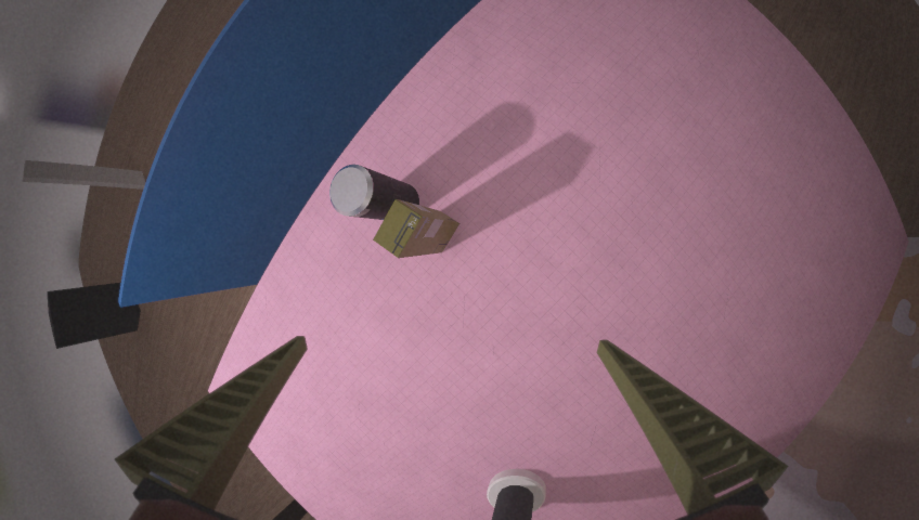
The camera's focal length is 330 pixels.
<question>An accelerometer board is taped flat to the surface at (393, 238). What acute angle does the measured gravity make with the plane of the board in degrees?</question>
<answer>90</answer>
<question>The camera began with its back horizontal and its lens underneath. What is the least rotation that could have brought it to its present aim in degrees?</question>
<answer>15</answer>
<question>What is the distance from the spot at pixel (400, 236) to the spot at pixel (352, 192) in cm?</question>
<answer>7</answer>
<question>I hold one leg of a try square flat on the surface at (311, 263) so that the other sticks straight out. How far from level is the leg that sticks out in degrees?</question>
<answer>90</answer>
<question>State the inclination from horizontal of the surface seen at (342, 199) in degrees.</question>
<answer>0</answer>
